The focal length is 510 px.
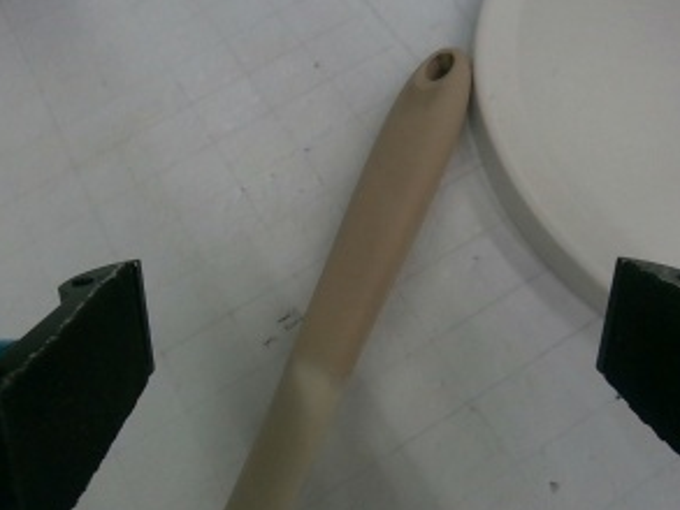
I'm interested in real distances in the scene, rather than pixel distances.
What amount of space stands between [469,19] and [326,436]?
0.514 feet

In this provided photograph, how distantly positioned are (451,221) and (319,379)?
0.227 feet

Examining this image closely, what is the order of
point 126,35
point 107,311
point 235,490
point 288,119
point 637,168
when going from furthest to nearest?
point 126,35 → point 288,119 → point 637,168 → point 235,490 → point 107,311

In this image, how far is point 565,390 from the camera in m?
0.141

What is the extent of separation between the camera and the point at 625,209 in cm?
14.7

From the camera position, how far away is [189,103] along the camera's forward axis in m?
0.186

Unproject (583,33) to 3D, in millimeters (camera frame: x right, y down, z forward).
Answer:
(81, -74, 170)

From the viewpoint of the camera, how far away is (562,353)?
145 mm

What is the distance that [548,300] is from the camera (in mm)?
151

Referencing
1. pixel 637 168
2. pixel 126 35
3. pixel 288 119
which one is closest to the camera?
pixel 637 168

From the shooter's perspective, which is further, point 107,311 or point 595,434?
point 595,434

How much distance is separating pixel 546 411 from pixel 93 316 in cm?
11.9

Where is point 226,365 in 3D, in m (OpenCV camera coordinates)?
(-0.034, 0.033, 0.150)

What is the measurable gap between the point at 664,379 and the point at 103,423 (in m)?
0.088

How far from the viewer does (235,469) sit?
0.456 feet

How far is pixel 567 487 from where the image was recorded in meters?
0.133

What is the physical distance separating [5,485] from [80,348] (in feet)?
0.063

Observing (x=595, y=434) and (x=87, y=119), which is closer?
(x=595, y=434)

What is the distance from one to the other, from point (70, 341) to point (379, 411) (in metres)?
0.094

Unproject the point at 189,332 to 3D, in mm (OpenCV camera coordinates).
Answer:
(-47, 24, 154)

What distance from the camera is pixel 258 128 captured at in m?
0.179

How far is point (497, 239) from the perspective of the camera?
0.519 feet

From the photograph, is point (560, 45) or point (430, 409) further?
point (560, 45)
